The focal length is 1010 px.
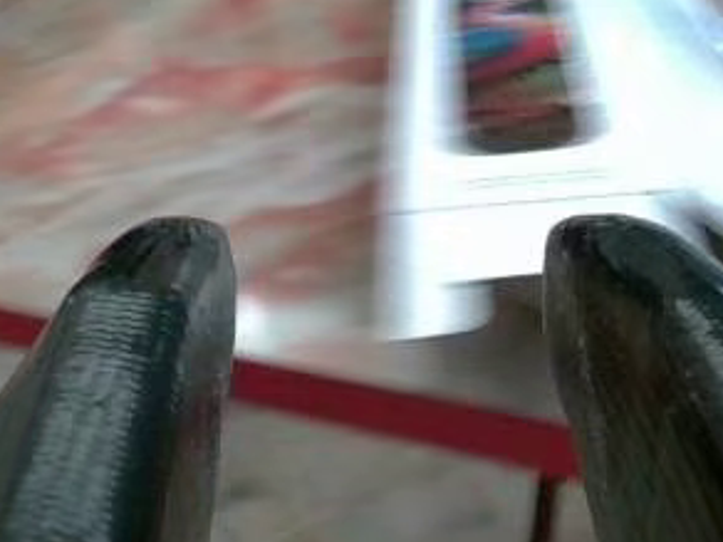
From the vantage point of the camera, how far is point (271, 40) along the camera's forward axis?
427 millimetres

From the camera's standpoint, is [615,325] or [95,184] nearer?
[615,325]

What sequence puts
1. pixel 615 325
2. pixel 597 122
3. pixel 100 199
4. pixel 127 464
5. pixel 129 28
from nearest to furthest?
1. pixel 127 464
2. pixel 615 325
3. pixel 597 122
4. pixel 100 199
5. pixel 129 28

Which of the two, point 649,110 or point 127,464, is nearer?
point 127,464

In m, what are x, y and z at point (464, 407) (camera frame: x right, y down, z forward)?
(0.023, 0.031, 0.237)

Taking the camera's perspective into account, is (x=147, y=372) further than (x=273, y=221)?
No

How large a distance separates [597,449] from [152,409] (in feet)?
0.15

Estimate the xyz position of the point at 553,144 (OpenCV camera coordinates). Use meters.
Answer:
(0.046, -0.031, 0.246)

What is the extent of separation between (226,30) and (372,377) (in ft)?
0.82

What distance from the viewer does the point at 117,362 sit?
0.221 ft

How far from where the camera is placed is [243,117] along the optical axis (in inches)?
14.52

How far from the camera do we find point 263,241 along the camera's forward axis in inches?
11.77

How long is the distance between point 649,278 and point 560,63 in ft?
0.69

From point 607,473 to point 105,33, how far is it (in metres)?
0.43

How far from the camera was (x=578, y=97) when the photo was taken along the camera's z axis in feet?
0.86

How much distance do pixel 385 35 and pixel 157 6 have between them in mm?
145

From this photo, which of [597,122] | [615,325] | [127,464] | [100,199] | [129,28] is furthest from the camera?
[129,28]

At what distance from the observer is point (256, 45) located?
16.73 inches

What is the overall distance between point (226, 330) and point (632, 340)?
0.04 metres

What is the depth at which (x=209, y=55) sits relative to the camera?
42.7 cm

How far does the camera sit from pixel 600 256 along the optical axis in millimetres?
87

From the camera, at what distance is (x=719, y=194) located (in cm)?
23.1

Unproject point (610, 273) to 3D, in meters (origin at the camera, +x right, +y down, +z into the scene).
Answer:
(0.020, 0.000, 0.085)
